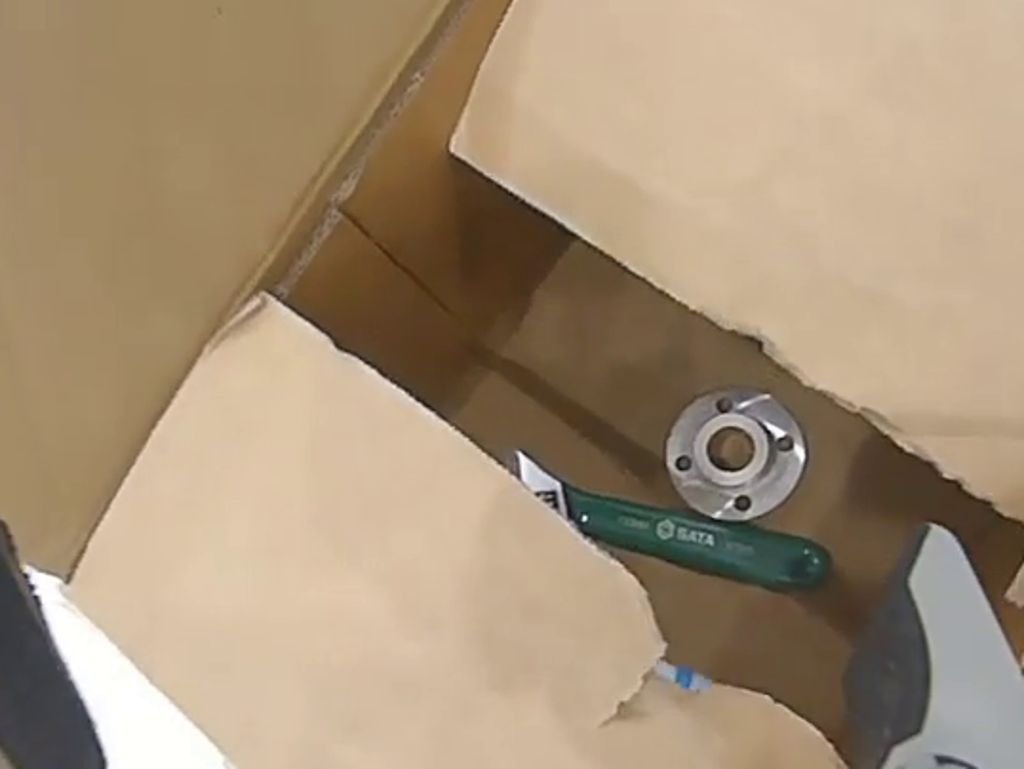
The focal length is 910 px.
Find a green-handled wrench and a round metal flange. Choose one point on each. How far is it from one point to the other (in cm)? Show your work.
Green-handled wrench: pixel (750, 554), depth ≈ 36.5 cm
Round metal flange: pixel (733, 450), depth ≈ 38.5 cm
Difference in the image plane ≈ 4.3 cm
Depth difference = 38.5 - 36.5 = 2.0 cm
Straight-line distance = √(difference in the image plane² + depth difference²) = √(4.3² + 2.0²) = 4.7 cm
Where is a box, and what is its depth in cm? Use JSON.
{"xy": [419, 101], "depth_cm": 28.8}
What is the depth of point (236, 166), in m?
0.268
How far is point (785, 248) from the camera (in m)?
0.250
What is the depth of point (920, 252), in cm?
23.2
